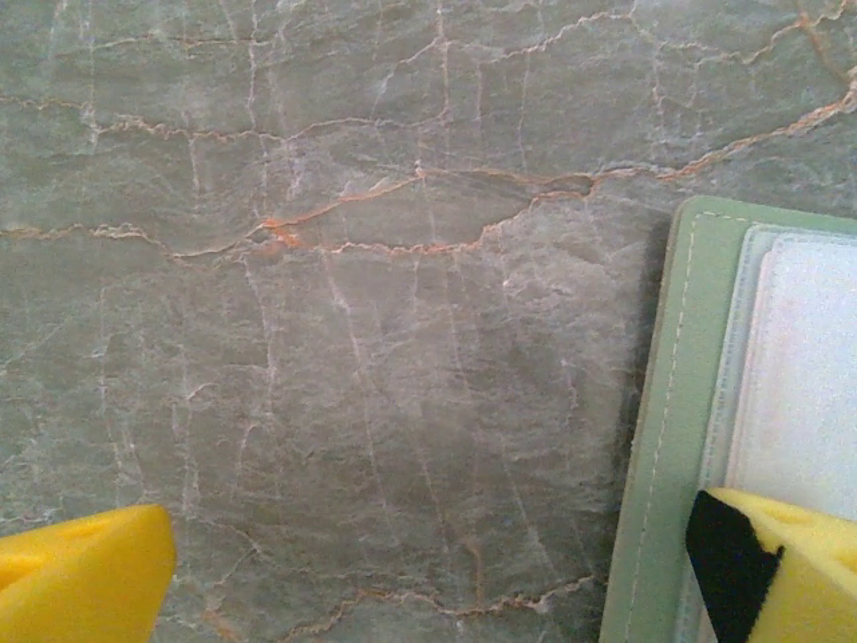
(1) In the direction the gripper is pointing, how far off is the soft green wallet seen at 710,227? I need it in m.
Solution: About 0.03m.
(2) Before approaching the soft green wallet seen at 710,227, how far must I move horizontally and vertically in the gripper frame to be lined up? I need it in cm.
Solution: You'd move 5cm right and 4cm up.
